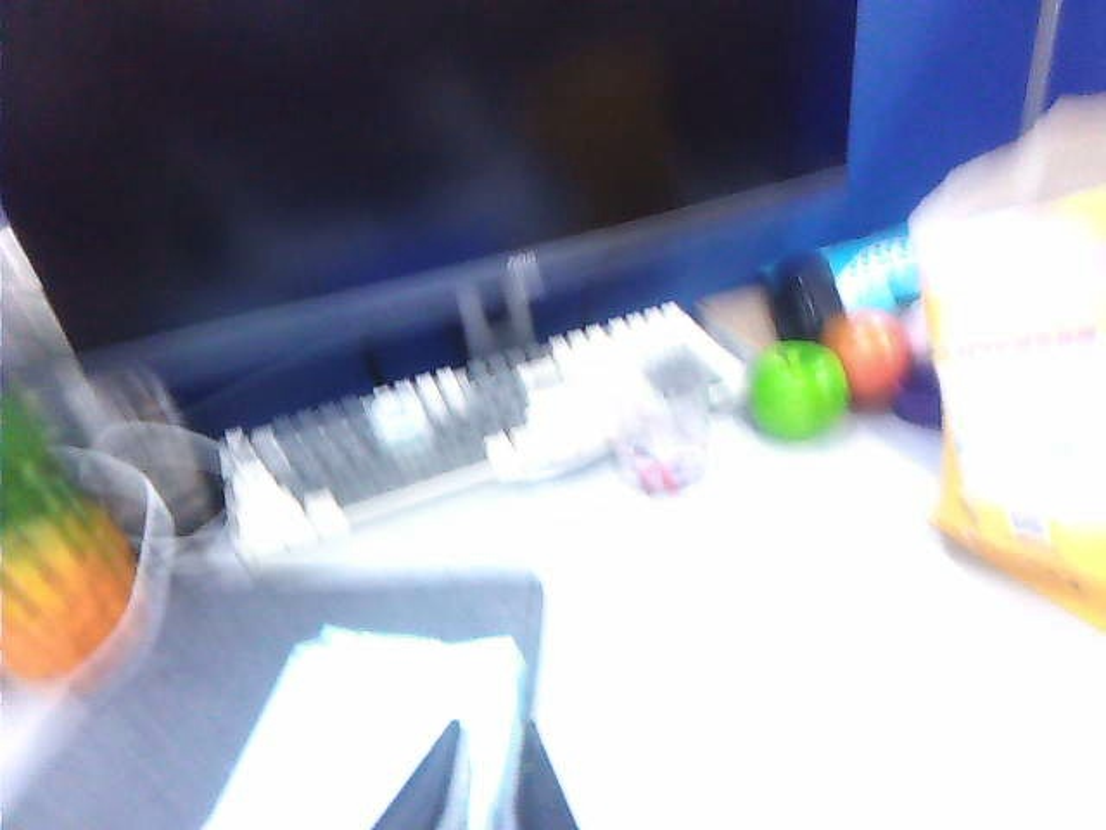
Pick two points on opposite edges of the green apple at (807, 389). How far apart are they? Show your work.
Actual size ≈ 7.7 cm
Edge pixels: (750, 389), (847, 389)
Size in pixels = 847 - 750 = 97 px
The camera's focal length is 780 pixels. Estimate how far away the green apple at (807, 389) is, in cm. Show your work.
Depth = focal length · actual size / size in pixels = 780 · 7.7 / 97 = 61.9 cm
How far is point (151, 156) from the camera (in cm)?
47.7
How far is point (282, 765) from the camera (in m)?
0.37
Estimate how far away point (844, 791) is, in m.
0.40
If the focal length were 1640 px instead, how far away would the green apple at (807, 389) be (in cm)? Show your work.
Depth = focal length · actual size / size in pixels = 1640 · 7.7 / 97 = 130.2 cm
